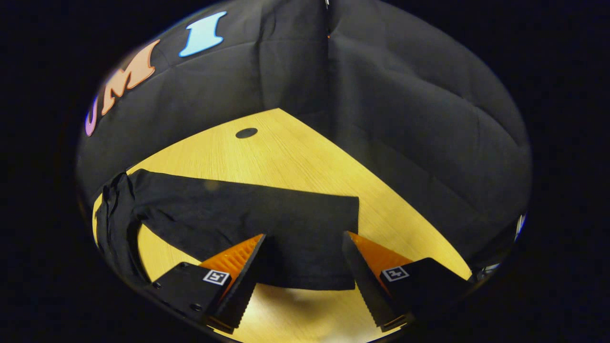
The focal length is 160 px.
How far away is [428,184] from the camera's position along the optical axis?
1.594ft

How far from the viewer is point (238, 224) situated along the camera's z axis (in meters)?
0.16

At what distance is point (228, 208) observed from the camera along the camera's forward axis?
0.18 m

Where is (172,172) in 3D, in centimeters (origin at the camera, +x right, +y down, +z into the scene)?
(-26.1, -3.2, 23.4)

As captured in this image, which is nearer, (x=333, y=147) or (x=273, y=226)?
(x=273, y=226)

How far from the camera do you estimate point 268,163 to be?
0.23 m

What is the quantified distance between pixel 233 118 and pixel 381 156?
2.056 ft

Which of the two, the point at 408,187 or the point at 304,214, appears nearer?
the point at 304,214

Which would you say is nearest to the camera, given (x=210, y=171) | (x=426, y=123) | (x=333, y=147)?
(x=210, y=171)

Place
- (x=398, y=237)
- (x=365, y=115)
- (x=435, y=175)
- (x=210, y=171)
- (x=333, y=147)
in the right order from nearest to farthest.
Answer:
(x=398, y=237), (x=210, y=171), (x=333, y=147), (x=435, y=175), (x=365, y=115)

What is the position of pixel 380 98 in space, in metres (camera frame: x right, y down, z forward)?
(0.298, -0.381, 0.461)

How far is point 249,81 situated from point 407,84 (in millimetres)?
548

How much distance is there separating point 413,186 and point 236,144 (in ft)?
2.21

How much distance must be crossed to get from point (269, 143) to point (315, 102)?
0.47 metres

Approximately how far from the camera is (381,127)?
0.54 m

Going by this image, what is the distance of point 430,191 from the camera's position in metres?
0.49

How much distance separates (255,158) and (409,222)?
0.25m

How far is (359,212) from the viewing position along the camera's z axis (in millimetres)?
165

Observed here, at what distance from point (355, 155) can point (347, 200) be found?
0.63 meters

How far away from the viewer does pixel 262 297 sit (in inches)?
4.08

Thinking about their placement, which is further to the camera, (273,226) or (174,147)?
(174,147)

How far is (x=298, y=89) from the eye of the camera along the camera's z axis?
0.51m

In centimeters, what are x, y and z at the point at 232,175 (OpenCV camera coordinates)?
(-10.4, -2.0, 21.8)
